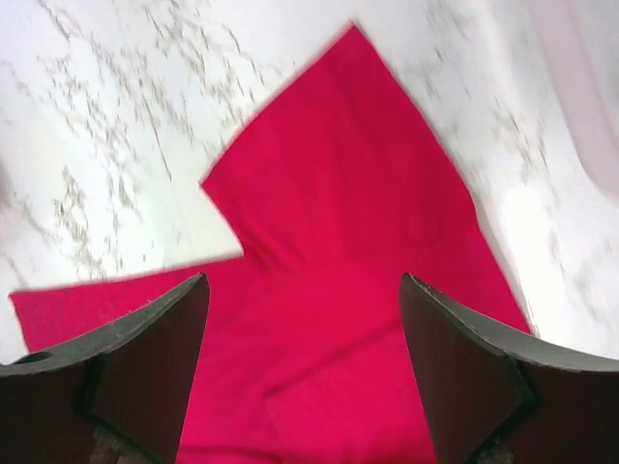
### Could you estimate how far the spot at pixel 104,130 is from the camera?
401 mm.

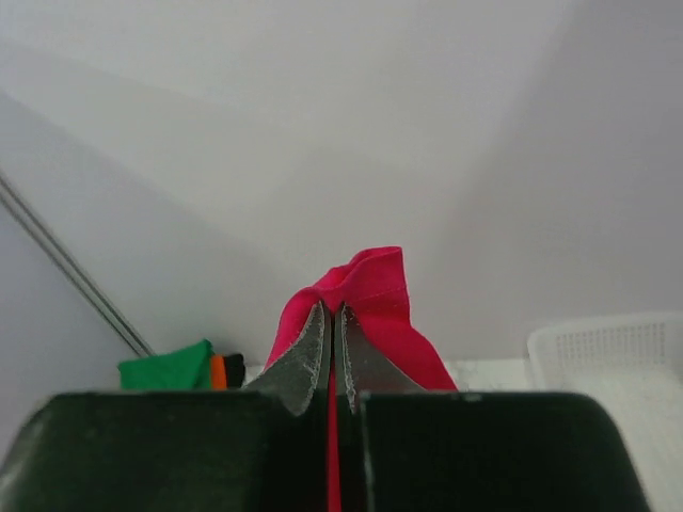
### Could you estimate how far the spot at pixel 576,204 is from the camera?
586 mm.

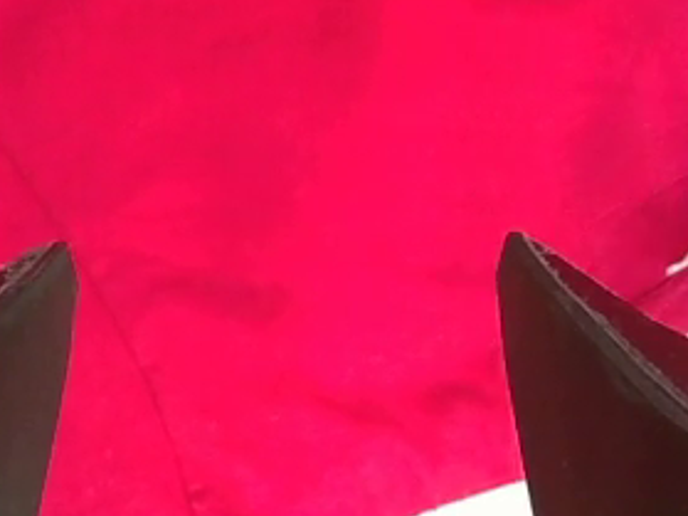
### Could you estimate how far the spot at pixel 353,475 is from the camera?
339 mm.

